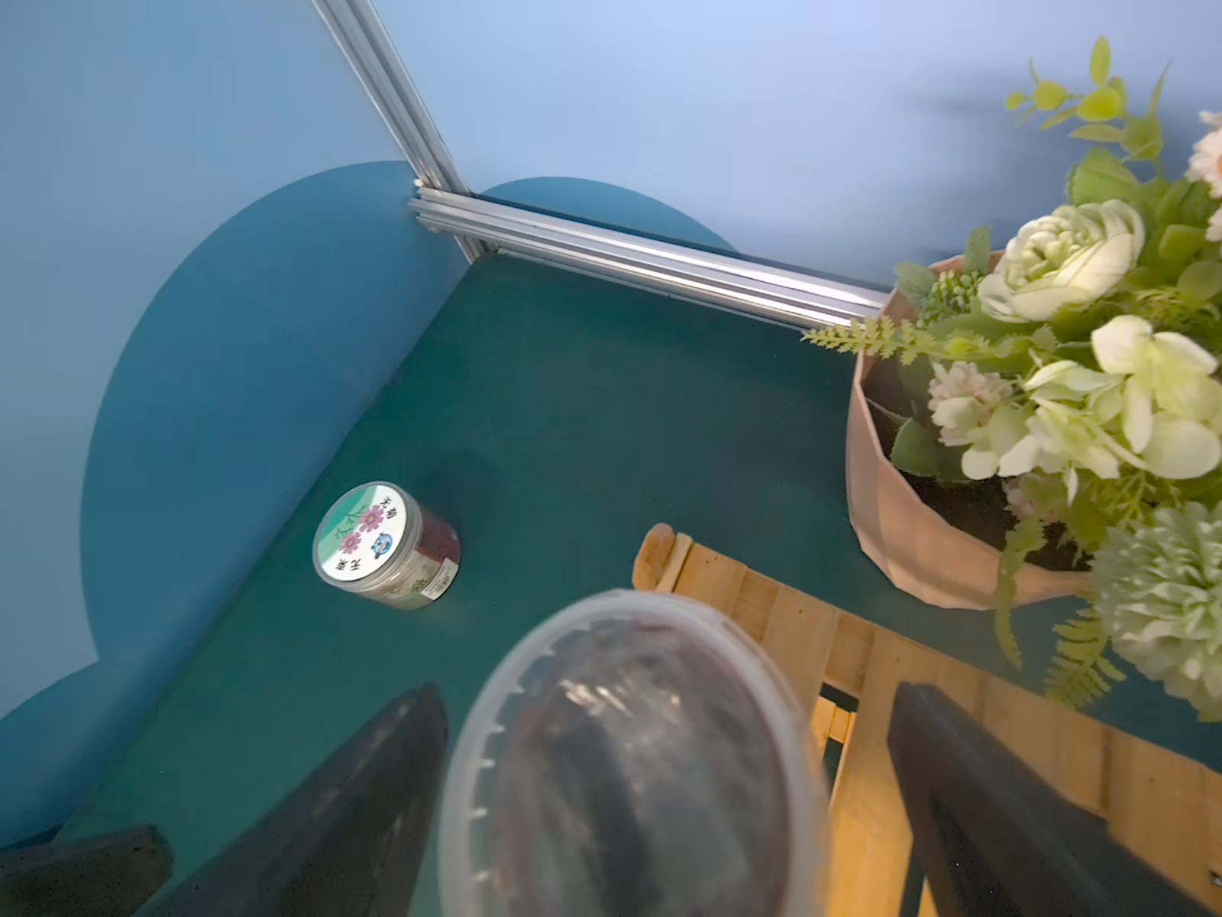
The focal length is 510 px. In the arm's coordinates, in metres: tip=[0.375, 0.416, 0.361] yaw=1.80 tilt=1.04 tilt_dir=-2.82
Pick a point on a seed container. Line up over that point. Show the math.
Seed container: pixel (632, 763)
Going straight down, the gripper lands at: (664, 723)
Offset right in the image ≈ -0.005 m
Offset up in the image ≈ -0.006 m
Image right, in the arm's axes = (cos(yaw), sin(yaw)) = (cos(1.80), sin(1.80)) = (-0.227, 0.974)
Image up, in the arm's axes = (-sin(yaw), cos(yaw)) = (-0.974, -0.227)
Move = offset right · image right + offset up · image up = -0.005 · (-0.227, 0.974) + (-0.006) · (-0.974, -0.227) = (0.007, -0.004) m
New position = tip + move = (0.375, 0.416) + (0.007, -0.004) = (0.382, 0.412) m
Length of the move = √(0.007² + (-0.004)²) = 0.008 m
Lined up to begin with (within 0.02 m)? 0.008 < 0.02, so yes
